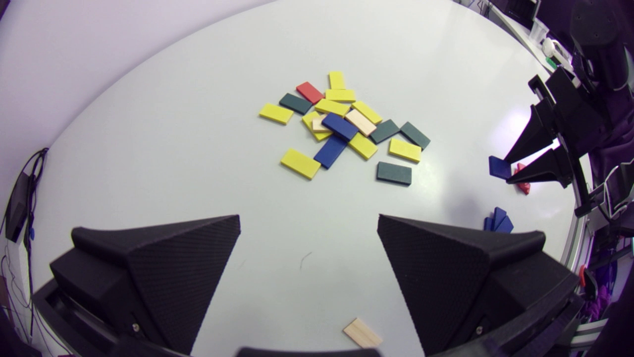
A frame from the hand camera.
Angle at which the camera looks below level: 66°
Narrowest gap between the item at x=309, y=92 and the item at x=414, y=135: 113mm
